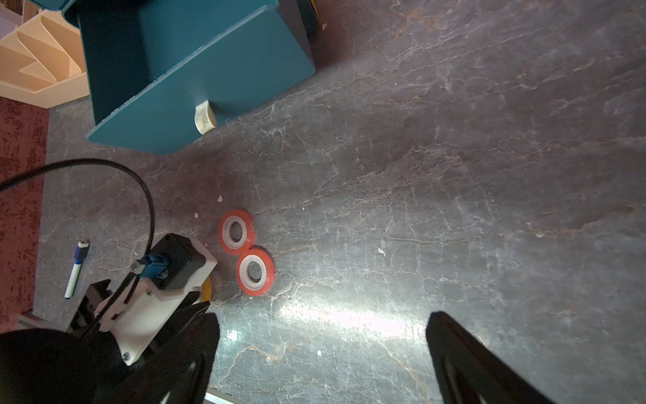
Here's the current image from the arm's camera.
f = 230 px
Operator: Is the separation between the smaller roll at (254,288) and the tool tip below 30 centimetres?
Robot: yes
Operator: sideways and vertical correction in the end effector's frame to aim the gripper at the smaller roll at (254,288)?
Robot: 8.0 centimetres to the left, then 12.8 centimetres down
